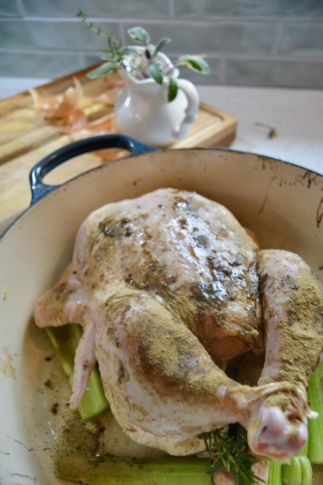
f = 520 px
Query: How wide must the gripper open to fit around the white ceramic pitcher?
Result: ~8.7 cm
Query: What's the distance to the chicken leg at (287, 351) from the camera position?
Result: ~32.9 cm
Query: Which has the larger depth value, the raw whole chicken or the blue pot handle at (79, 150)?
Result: the blue pot handle
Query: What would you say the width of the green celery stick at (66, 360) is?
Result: ~2.5 cm
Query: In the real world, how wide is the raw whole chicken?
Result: ~15.5 cm
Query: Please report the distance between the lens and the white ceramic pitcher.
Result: ~52.3 cm
